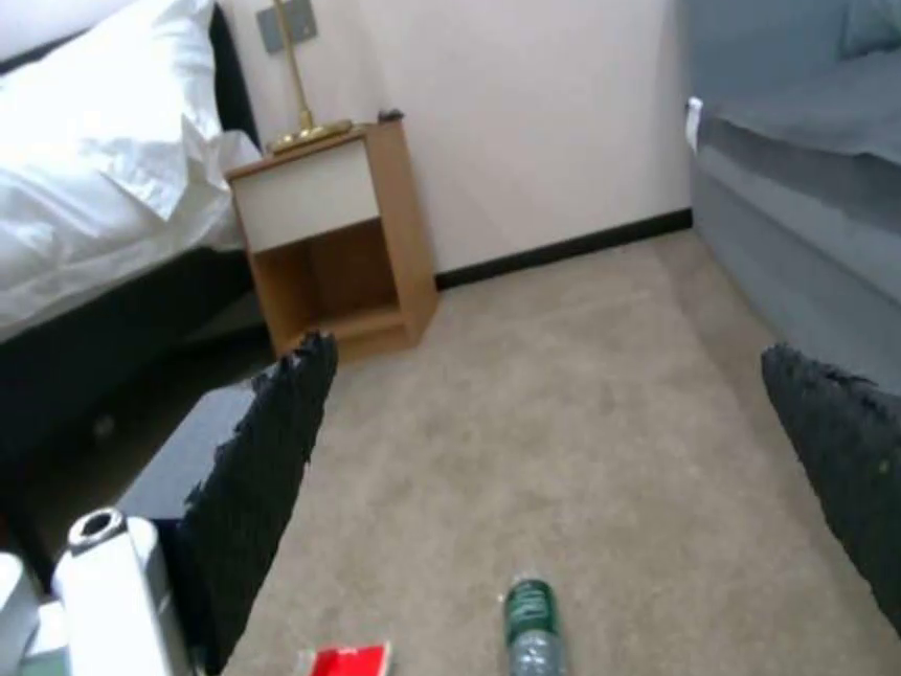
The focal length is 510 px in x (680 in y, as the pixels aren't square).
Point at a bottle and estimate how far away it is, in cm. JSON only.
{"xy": [534, 630], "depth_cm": 49.1}
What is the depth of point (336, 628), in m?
0.641
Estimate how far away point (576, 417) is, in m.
0.896
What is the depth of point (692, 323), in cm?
106.5
